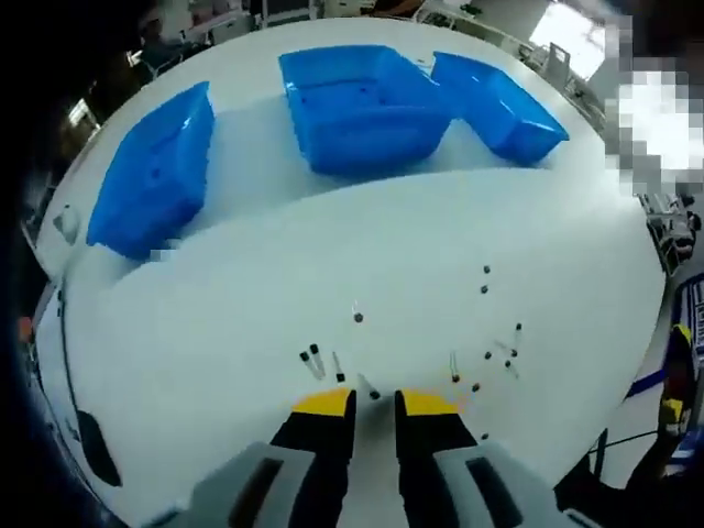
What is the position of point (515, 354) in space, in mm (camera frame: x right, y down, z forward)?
(104, 49, 135)

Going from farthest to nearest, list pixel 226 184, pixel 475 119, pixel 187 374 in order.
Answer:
pixel 475 119, pixel 226 184, pixel 187 374

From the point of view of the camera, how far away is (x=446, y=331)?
0.136 m

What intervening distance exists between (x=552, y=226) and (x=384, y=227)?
0.175m

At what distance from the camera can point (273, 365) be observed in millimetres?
122

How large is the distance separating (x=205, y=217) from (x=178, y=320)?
0.263ft

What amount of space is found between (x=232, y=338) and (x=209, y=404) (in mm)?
51

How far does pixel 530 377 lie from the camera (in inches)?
5.21

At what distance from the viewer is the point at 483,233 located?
0.157 metres

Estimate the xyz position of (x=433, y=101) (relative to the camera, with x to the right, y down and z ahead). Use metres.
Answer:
(0.055, -0.152, 0.142)

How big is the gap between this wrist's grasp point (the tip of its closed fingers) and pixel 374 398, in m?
0.016

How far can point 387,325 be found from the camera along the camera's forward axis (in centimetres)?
13.4

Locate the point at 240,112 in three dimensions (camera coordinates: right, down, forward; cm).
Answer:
(-14.2, -19.2, 17.5)

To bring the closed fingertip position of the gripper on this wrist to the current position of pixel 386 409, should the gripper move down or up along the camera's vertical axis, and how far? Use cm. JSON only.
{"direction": "down", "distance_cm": 2.2}

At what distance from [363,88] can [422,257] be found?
0.212m

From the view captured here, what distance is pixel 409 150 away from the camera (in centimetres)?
15.5

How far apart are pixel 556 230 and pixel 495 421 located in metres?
0.185

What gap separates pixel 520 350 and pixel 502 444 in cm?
7.3

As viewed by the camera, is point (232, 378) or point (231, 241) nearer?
point (232, 378)

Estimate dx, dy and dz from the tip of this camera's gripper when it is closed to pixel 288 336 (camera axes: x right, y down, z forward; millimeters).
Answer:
(-44, -21, 3)

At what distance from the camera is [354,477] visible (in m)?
0.108

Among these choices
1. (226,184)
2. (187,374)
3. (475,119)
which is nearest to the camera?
(187,374)

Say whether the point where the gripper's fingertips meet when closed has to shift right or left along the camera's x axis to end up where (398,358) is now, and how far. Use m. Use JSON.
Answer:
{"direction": "right", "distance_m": 0.020}

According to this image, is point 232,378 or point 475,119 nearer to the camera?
point 232,378

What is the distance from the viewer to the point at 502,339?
0.138 metres

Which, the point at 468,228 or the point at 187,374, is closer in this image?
the point at 187,374

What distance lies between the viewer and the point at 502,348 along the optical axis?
0.448ft
